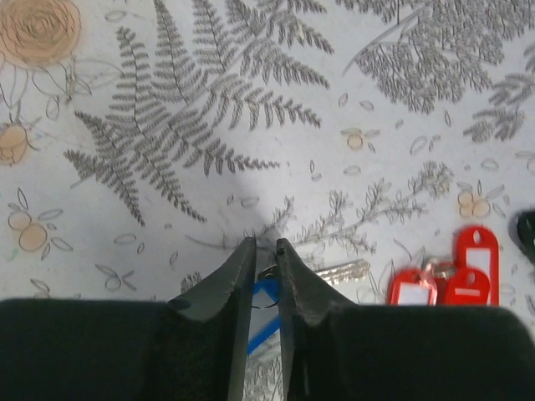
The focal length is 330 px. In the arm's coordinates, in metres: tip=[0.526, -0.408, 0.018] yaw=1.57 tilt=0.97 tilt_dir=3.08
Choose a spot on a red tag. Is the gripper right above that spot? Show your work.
Red tag: at (478, 248)
Spot straight below the gripper: (260, 245)
Offset right in the image ≈ 0.106 m
Offset up in the image ≈ -0.002 m
Image right, in the arm's axes = (cos(yaw), sin(yaw)) = (cos(1.57), sin(1.57)) = (0.001, 1.000)
Image up, in the arm's axes = (-sin(yaw), cos(yaw)) = (-1.000, 0.001)
Move = offset right × image right + offset up × image up = 0.106 × (0.001, 1.000) + (-0.002) × (-1.000, 0.001) = (0.002, 0.106) m
Target = tip + move = (0.526, -0.408) + (0.002, 0.106) = (0.528, -0.302) m
Length of the move = √(0.002² + 0.106²) = 0.106 m
Lined up (within 0.02 m)? 0.106 ≥ 0.02, so no
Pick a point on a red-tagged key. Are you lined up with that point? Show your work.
Red-tagged key: at (413, 287)
Spot straight below the gripper: (260, 245)
Offset right in the image ≈ 0.072 m
Offset up in the image ≈ -0.020 m
Image right, in the arm's axes = (cos(yaw), sin(yaw)) = (cos(1.57), sin(1.57)) = (0.001, 1.000)
Image up, in the arm's axes = (-sin(yaw), cos(yaw)) = (-1.000, 0.001)
Move = offset right × image right + offset up × image up = 0.072 × (0.001, 1.000) + (-0.020) × (-1.000, 0.001) = (0.020, 0.072) m
Target = tip + move = (0.526, -0.408) + (0.020, 0.072) = (0.546, -0.336) m
Length of the move = √(0.020² + 0.072²) = 0.075 m
Lined up (within 0.02 m)? 0.075 ≥ 0.02, so no
